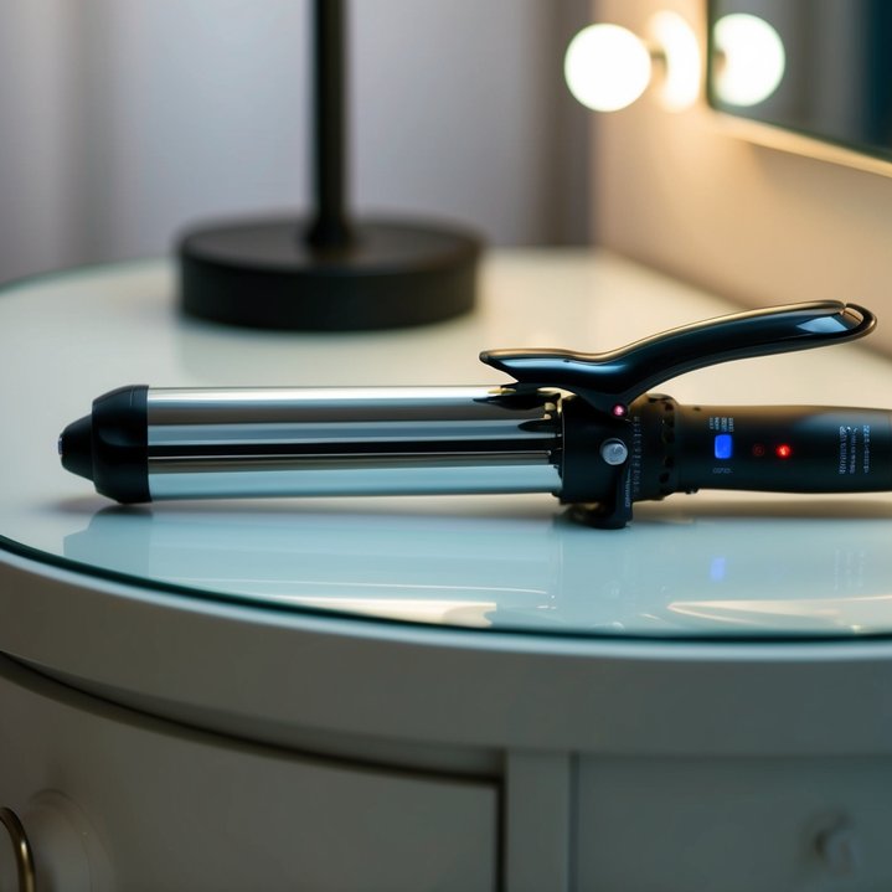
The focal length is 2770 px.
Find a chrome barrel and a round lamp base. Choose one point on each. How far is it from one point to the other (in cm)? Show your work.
Chrome barrel: at (347, 444), depth ≈ 104.1 cm
Round lamp base: at (326, 277), depth ≈ 128.3 cm
Gap in the image plane ≈ 5.6 cm
Depth gap = 128.3 - 104.1 = 24.2 cm
Total distance = √(gap in the image plane² + depth gap²) = √(5.6² + 24.2²) = 24.8 cm
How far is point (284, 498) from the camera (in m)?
1.050
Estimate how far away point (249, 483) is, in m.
1.041
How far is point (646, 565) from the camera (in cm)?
100.5
